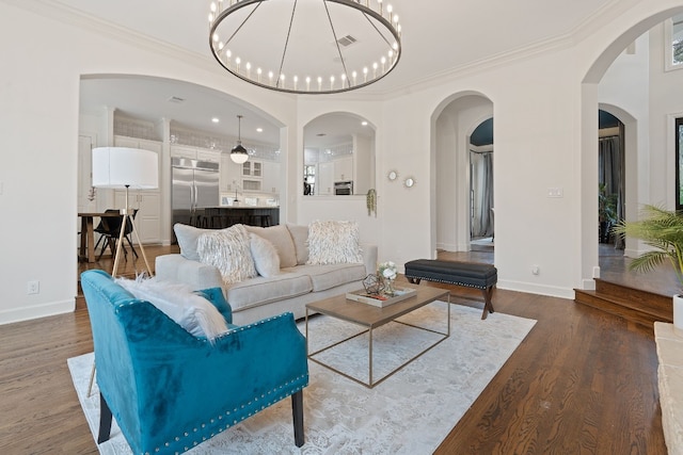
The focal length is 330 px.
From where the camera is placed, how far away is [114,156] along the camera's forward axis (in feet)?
8.36

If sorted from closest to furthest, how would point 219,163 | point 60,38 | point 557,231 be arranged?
point 60,38 → point 557,231 → point 219,163

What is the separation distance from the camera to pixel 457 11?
343 centimetres

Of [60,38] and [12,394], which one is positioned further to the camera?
[60,38]

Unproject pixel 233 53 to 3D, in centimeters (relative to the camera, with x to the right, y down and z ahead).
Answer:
(-141, -227, 434)

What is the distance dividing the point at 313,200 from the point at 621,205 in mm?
6147

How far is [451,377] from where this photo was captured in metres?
2.11

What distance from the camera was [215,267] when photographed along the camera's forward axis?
2.59m

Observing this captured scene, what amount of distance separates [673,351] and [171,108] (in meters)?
8.00

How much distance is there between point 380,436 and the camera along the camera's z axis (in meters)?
1.56

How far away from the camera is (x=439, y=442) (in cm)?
153

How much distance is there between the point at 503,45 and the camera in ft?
13.8

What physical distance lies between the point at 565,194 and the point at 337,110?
11.9ft

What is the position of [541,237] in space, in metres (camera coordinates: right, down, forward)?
(2.54, 0.12, 4.22)

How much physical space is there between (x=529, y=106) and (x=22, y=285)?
5.96 metres

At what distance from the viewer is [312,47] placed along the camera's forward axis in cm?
419

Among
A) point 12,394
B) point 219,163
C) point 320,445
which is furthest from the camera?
point 219,163

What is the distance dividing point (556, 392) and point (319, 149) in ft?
31.8

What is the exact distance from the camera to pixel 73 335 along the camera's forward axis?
9.24 feet

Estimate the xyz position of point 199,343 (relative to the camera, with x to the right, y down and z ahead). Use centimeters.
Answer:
(-50, 41, 117)

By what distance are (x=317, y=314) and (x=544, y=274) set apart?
2.95m

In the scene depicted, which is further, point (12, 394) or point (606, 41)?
point (606, 41)

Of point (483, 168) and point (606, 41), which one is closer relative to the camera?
point (606, 41)
